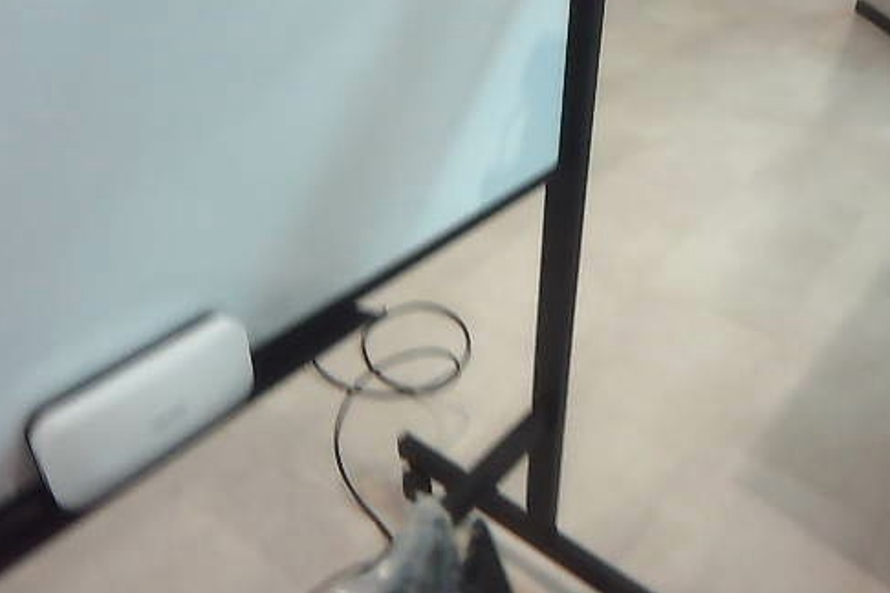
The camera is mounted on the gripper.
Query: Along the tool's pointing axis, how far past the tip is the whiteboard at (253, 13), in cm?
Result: Around 41.4 centimeters to go.
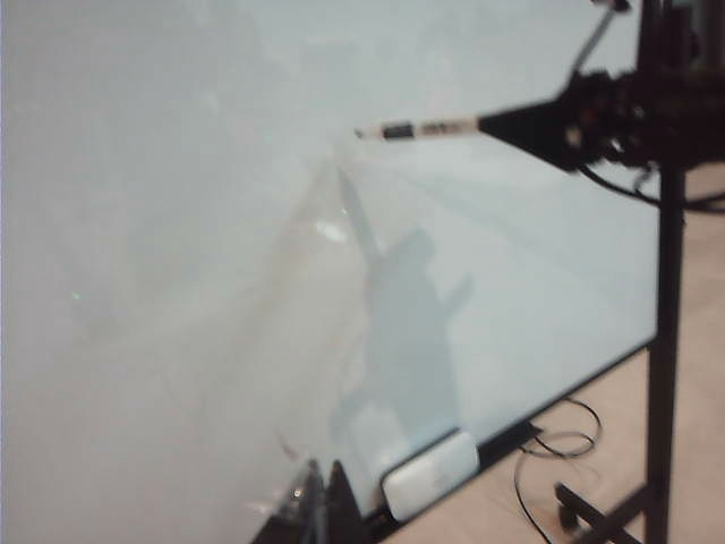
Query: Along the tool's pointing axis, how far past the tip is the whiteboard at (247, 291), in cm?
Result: Around 33.9 centimeters to go.
